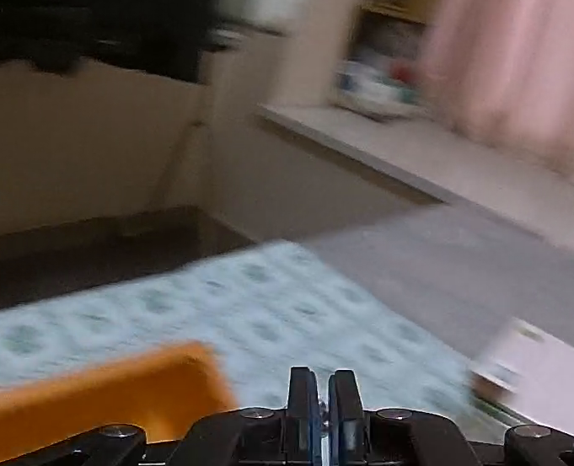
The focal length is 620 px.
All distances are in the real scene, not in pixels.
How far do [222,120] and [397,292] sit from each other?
1.119m

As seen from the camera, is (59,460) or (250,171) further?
(250,171)

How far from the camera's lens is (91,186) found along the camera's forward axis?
1691 millimetres

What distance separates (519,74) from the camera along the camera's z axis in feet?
6.651

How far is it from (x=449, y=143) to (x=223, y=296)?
144.5 centimetres

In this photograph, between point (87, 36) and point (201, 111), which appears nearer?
point (87, 36)

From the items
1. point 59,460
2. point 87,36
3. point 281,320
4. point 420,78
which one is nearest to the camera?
point 59,460

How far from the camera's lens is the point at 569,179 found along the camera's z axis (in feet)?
6.479

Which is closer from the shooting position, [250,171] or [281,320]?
[281,320]

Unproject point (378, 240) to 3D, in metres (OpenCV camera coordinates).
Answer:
(0.151, 0.013, 1.042)

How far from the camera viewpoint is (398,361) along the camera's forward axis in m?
0.733

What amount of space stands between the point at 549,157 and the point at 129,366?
1932 mm

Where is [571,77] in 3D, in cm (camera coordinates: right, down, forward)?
(95.8, -52.6, 192.5)

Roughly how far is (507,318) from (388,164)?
76.3cm

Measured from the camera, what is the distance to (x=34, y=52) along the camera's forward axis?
0.942m

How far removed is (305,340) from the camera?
725 mm

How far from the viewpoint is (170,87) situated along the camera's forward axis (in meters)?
1.674

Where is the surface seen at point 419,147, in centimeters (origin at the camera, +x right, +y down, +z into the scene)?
(39.4, -25.5, 183.9)

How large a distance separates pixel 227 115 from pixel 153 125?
0.247 m

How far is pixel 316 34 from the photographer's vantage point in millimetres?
1844

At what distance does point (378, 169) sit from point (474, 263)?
608mm

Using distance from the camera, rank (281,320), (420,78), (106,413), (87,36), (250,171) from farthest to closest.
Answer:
(420,78) > (250,171) > (87,36) > (281,320) > (106,413)

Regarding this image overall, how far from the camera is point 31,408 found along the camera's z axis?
345 mm
